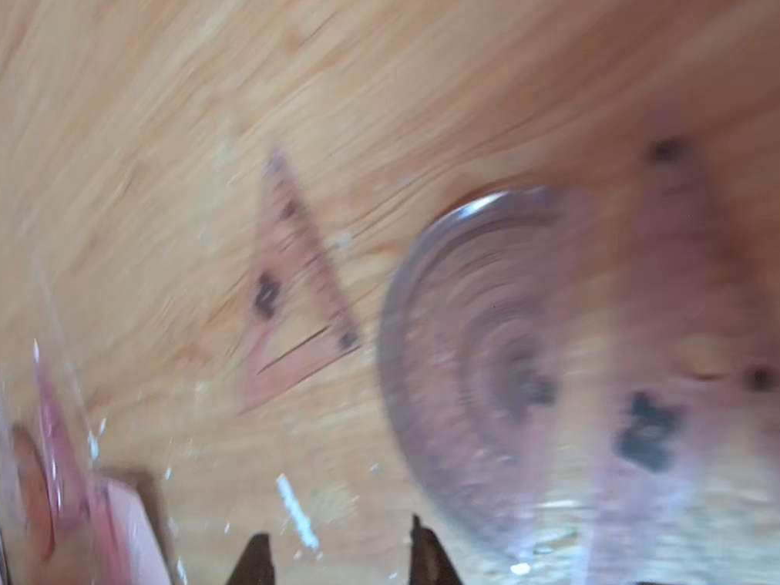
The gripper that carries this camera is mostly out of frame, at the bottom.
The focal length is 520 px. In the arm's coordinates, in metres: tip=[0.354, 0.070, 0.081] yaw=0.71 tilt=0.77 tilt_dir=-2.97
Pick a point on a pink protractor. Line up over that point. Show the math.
Pink protractor: at (469, 367)
Where the gripper would land: (503, 436)
Gap right in the picture ≈ -0.010 m
Gap up in the picture ≈ 0.017 m
Picture right, in the arm's axes = (cos(yaw), sin(yaw)) = (cos(0.71), sin(0.71)) = (0.758, 0.652)
Picture up, in the arm's axes = (-sin(yaw), cos(yaw)) = (-0.652, 0.758)
Move = gap right * picture right + gap up * picture up = -0.010 * (0.758, 0.652) + 0.017 * (-0.652, 0.758) = (-0.019, 0.006) m
Target = tip + move = (0.354, 0.070) + (-0.019, 0.006) = (0.335, 0.076) m
Distance to move = sqrt((-0.019)^2 + 0.006^2) = 0.01992 m
Lined up before moving (within 0.02 m)? 0.01992 < 0.02, so yes
